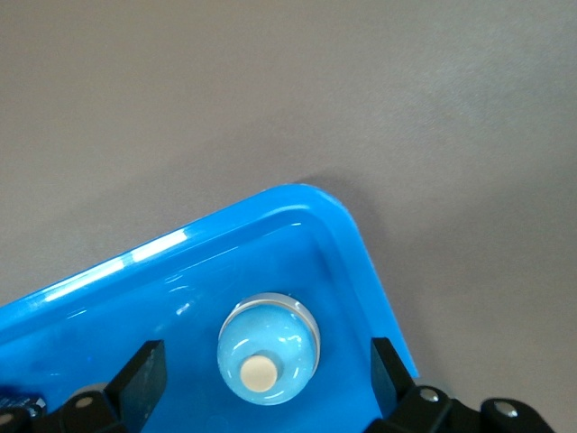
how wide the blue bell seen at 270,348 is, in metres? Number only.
0.060
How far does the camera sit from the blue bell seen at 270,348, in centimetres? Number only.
19.1
